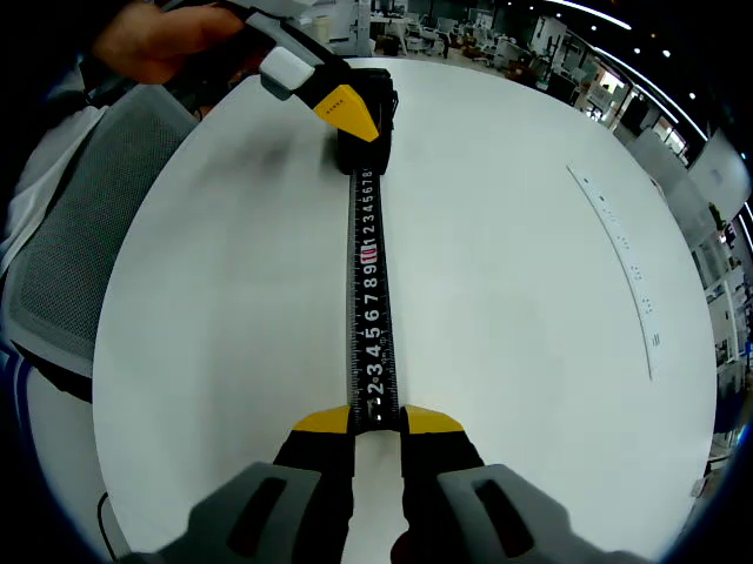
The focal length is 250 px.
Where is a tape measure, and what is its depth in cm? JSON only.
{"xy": [374, 405], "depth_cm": 11.2}
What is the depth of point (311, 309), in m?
0.149
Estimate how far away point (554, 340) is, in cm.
14.7
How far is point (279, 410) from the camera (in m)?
0.123
